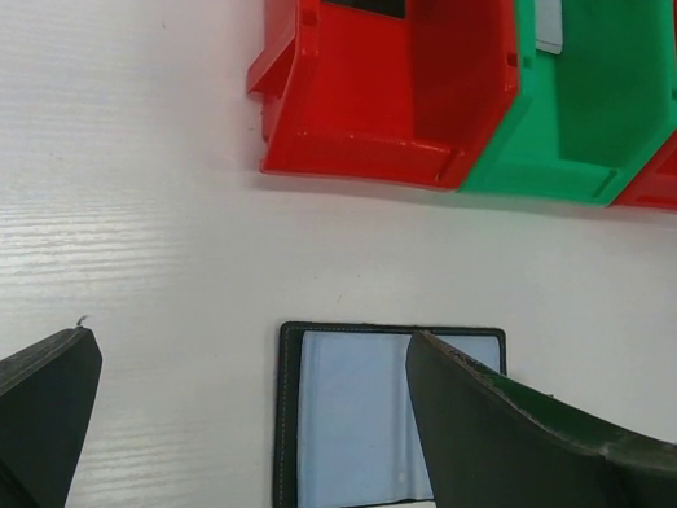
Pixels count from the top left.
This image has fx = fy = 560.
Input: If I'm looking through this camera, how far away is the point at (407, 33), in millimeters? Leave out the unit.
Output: 364
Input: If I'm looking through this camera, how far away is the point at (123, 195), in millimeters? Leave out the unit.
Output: 276
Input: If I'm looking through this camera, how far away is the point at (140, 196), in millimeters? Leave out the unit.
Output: 280
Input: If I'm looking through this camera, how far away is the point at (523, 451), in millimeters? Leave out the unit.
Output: 82
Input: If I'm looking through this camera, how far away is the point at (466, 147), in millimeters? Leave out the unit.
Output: 315
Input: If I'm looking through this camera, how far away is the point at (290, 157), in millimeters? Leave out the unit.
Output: 283
